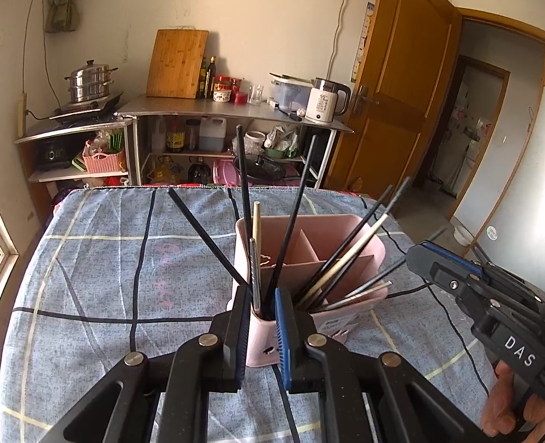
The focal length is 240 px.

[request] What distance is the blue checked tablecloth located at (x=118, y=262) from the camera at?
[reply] 12.1 inches
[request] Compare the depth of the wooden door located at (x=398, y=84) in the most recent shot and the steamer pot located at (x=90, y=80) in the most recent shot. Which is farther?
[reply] the wooden door
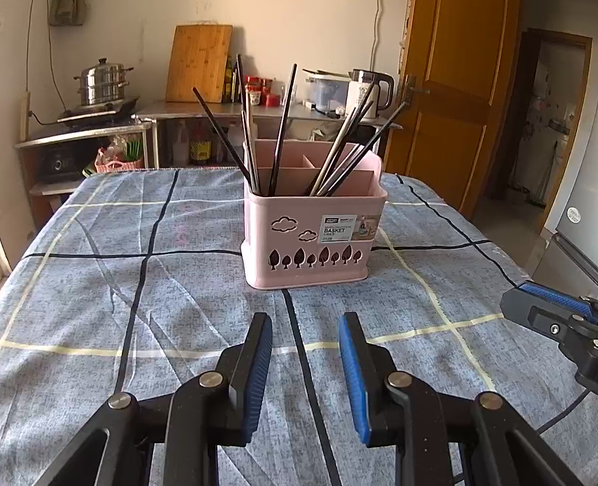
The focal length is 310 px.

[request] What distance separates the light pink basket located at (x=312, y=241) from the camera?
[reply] 12.6 inches
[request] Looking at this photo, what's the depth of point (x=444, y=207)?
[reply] 23.0 inches
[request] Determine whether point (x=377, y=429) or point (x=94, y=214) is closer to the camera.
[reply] point (x=377, y=429)
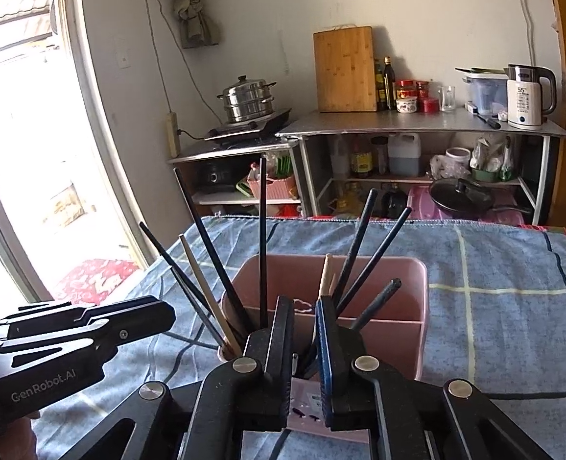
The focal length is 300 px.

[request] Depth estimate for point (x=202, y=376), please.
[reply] 12.5 inches
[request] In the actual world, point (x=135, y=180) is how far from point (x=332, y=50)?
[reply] 45.7 inches
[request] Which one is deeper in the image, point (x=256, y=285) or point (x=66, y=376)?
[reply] point (x=256, y=285)
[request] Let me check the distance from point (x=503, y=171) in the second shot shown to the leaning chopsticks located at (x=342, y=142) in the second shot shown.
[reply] 129.7 inches
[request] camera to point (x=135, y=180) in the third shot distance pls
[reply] 53.0 inches
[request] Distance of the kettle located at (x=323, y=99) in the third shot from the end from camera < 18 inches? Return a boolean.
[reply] false
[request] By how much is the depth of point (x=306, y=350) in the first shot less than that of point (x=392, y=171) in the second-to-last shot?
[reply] 58.8 inches
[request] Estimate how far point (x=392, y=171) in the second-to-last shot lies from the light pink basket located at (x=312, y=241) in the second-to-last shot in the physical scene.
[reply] 54.9 inches
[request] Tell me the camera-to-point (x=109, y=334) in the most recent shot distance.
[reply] 5.1 inches
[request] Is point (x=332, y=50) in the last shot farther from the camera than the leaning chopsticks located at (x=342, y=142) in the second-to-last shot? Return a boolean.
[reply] true
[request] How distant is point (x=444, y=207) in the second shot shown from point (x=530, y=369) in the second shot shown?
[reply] 16.0 inches
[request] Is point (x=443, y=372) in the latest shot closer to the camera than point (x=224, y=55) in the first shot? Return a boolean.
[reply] true
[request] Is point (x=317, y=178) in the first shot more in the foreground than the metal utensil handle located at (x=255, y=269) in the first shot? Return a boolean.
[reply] false
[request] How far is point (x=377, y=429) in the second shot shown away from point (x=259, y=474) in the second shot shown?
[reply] 6.4 inches
